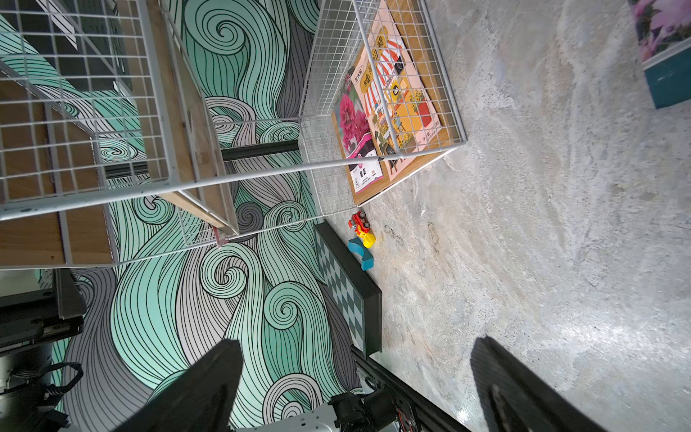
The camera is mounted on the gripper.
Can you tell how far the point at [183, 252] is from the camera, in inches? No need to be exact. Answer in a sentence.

The point at [183, 252] is at a depth of 30 in.

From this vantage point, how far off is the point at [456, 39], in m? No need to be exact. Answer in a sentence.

Along the camera's viewing axis, the point at [456, 39] is 0.22 m out.

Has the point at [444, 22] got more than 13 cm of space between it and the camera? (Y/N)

Y

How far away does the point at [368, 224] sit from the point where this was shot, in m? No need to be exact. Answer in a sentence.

The camera is separated from the point at [368, 224] by 0.48 m.

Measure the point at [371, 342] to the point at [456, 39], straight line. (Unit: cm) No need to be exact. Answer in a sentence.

As the crow flies, the point at [371, 342] to the point at [456, 39] is 54 cm.

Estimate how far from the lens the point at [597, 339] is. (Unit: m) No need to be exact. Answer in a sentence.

Looking through the camera, the point at [597, 339] is about 0.18 m away.

